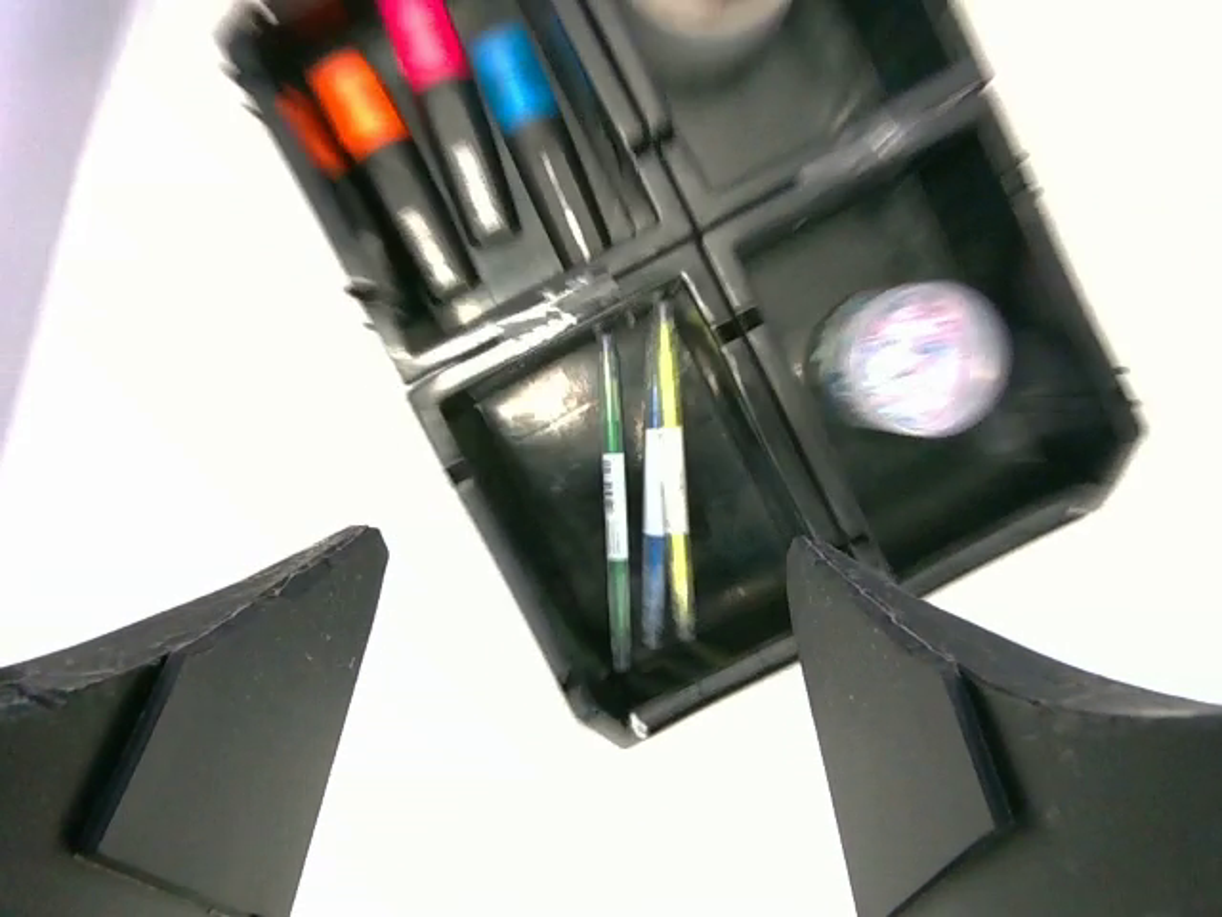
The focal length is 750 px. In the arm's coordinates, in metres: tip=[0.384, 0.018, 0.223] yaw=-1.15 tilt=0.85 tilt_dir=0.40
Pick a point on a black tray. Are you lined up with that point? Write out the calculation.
Black tray: pixel (621, 723)
Going straight down, the gripper lands at: (589, 486)
Gap right in the picture ≈ 0.013 m
Gap up in the picture ≈ -0.095 m
Picture right, in the arm's axes = (cos(yaw), sin(yaw)) = (cos(-1.15), sin(-1.15)) = (0.408, -0.913)
Picture up, in the arm's axes = (-sin(yaw), cos(yaw)) = (0.913, 0.408)
Move = gap right × picture right + gap up × picture up = 0.013 × (0.408, -0.913) + (-0.095) × (0.913, 0.408) = (-0.081, -0.051) m
Target = tip + move = (0.384, 0.018) + (-0.081, -0.051) = (0.303, -0.033) m
Distance to move = √((-0.081)² + (-0.051)²) = 0.096 m
Lined up (within 0.02 m)? 0.096 ≥ 0.02, so no
